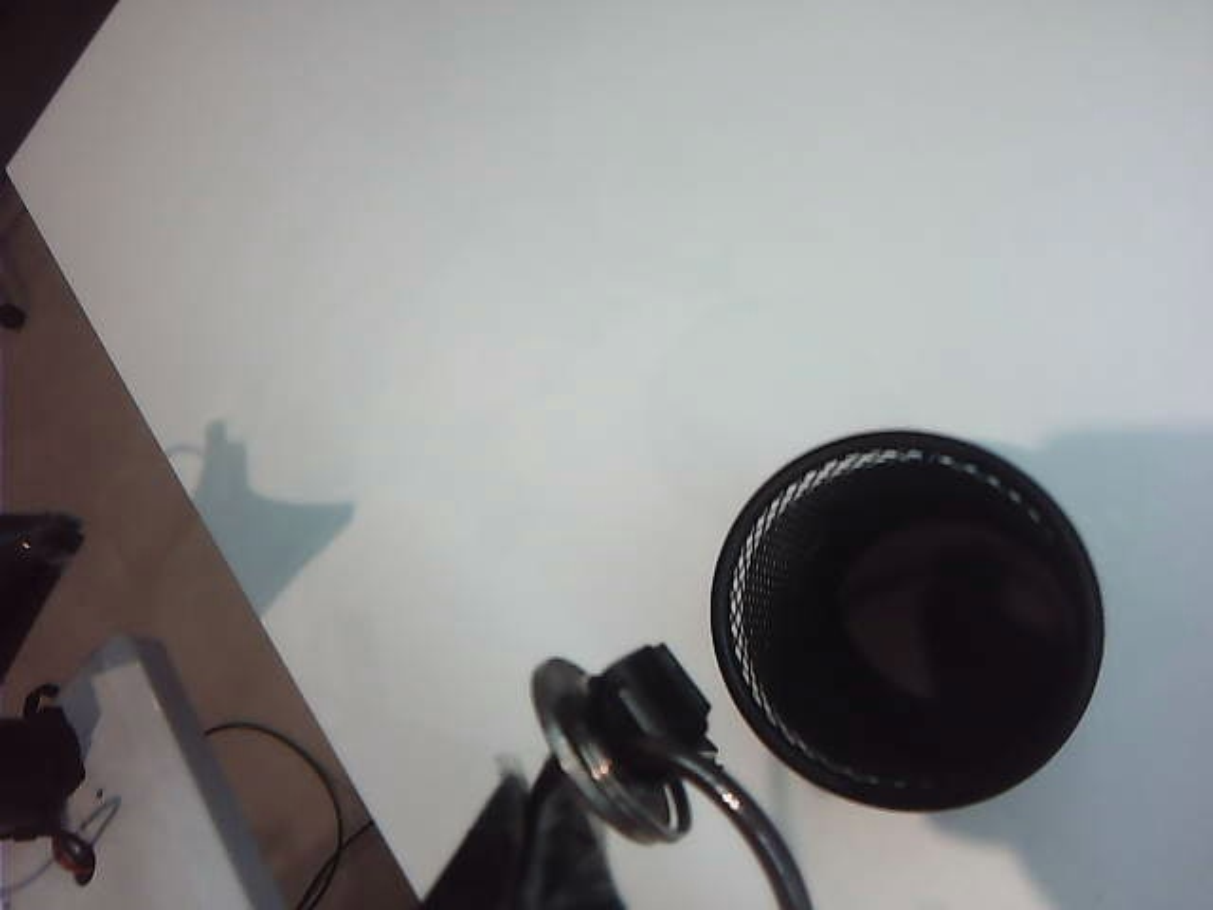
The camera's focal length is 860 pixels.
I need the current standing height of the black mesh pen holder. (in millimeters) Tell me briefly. The black mesh pen holder rises 99mm from the table.
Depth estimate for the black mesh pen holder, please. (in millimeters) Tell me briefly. Measured from the camera, the black mesh pen holder is 291mm away.
